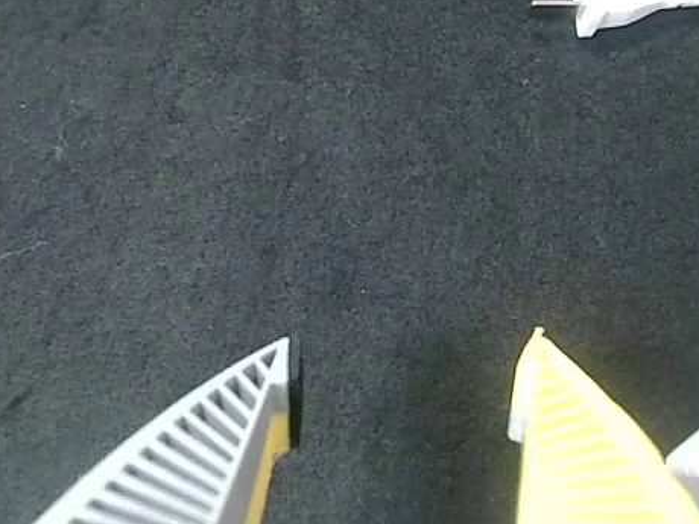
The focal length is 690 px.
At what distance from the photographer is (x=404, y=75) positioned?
193 millimetres

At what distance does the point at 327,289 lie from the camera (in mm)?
176

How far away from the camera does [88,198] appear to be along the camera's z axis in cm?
18.7

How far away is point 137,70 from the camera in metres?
0.197

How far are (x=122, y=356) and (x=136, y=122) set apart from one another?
6.6 cm

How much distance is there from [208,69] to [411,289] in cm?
8.6

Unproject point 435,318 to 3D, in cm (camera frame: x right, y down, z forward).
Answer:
(2.1, 1.4, 17.3)

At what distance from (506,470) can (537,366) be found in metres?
0.063

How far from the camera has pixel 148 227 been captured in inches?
7.22

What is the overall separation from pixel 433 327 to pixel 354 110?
64mm

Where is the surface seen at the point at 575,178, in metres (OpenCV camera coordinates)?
(0.059, -0.022, 0.182)

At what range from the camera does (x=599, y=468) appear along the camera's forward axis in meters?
0.092

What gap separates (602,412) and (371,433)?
0.249ft

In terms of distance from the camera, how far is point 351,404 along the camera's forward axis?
16.8 cm

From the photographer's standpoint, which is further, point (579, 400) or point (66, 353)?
point (66, 353)

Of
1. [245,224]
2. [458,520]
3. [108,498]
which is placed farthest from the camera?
[245,224]

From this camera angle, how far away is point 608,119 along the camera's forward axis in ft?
0.611

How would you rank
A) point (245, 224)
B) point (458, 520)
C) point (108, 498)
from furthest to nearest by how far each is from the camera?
point (245, 224)
point (458, 520)
point (108, 498)

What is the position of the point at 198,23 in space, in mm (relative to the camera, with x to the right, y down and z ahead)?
(-44, -70, 200)

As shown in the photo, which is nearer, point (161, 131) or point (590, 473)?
point (590, 473)

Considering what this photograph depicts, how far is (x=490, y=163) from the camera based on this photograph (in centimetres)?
18.4

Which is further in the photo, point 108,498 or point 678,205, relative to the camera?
point 678,205
